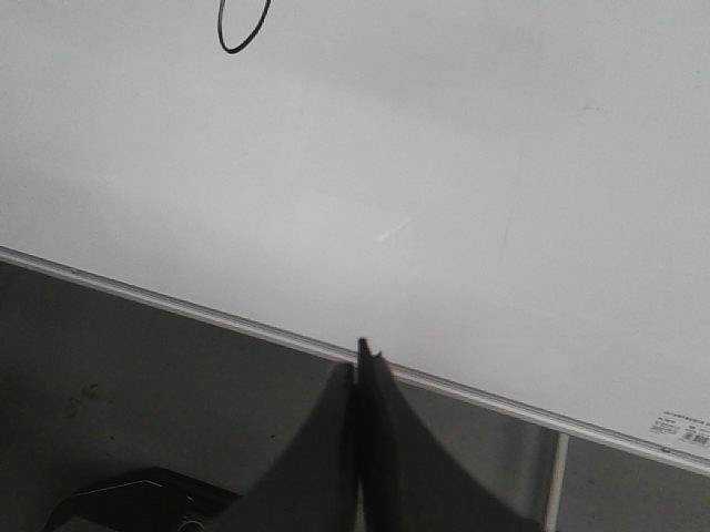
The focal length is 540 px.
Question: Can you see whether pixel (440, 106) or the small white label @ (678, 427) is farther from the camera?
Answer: The small white label @ (678, 427) is the farther one.

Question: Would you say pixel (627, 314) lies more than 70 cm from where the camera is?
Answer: no

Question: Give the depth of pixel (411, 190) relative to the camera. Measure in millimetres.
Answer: 365 mm.

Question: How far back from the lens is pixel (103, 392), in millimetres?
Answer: Around 1159 mm.

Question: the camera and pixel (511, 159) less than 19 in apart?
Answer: yes

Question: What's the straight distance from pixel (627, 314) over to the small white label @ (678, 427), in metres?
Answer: Looks like 0.118 m.

